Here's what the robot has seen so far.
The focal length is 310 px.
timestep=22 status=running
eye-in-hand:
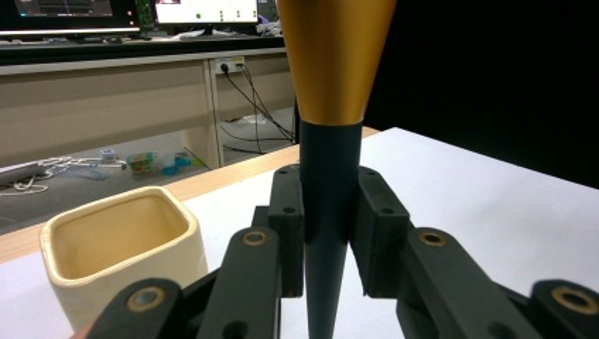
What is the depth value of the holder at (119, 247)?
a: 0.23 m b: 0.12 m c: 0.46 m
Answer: a
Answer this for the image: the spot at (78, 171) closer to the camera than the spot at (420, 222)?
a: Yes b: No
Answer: b
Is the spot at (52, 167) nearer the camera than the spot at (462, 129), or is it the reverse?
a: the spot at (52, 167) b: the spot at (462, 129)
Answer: b
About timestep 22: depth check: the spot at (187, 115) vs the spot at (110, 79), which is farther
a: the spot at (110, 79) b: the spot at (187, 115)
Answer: b
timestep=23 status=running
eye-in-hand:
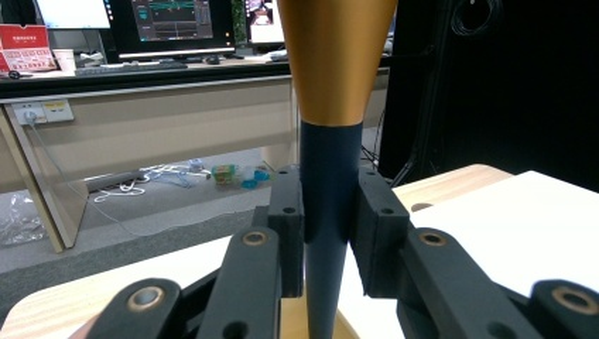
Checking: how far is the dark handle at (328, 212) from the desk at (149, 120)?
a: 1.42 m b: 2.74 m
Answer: a
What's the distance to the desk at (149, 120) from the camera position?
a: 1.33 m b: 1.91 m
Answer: a
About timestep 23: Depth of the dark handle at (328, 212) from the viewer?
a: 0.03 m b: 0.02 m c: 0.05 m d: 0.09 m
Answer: d
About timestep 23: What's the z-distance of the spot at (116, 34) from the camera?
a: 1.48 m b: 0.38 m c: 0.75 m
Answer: a
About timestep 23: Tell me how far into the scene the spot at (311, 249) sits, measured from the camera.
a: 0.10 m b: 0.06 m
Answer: a
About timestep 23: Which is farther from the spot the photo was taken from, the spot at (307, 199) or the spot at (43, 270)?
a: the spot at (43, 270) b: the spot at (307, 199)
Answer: a
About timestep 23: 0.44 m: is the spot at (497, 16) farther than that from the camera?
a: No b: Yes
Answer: b
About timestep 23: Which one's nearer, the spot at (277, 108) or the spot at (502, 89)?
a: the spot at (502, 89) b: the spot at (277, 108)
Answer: a
